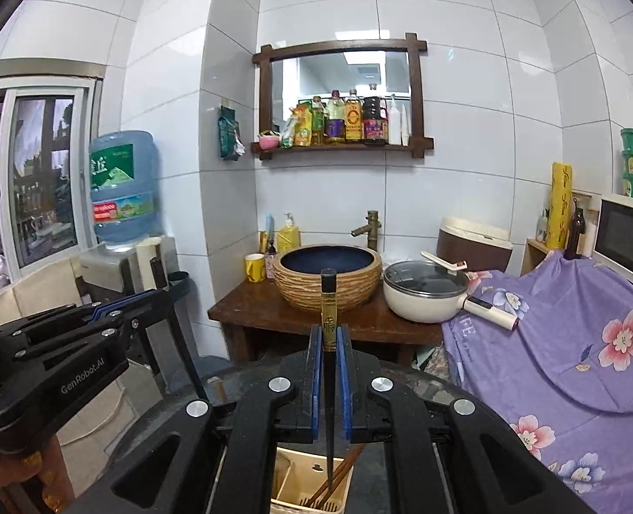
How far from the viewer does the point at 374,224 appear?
1.034 metres

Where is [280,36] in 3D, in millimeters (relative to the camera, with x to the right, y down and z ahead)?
(-184, -1056, 953)

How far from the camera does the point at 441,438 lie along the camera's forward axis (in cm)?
5.9

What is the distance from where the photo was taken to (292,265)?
1026 millimetres

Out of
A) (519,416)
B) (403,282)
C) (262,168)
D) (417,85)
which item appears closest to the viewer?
(519,416)

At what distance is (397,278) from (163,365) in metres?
0.913

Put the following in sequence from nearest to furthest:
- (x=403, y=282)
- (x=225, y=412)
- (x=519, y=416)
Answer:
(x=225, y=412) → (x=519, y=416) → (x=403, y=282)

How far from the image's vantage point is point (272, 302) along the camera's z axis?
0.951 m

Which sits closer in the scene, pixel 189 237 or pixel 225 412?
pixel 225 412

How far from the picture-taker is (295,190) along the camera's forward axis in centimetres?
116.7

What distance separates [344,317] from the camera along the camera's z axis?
0.829 metres

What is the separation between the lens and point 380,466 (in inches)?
13.19

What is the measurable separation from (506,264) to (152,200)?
1.349 m

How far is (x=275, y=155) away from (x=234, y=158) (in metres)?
0.252

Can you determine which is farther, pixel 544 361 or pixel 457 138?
pixel 457 138

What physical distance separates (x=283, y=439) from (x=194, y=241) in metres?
0.947

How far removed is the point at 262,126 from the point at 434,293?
983 mm

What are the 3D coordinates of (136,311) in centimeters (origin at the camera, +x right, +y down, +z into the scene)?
(-10.2, 3.0, 12.4)

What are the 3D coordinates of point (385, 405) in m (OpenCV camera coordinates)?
(0.020, 0.044, 0.069)

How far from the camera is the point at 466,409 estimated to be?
0.059 meters

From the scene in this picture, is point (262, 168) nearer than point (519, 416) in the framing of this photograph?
No

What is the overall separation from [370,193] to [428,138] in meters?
0.342

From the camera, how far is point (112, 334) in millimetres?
86
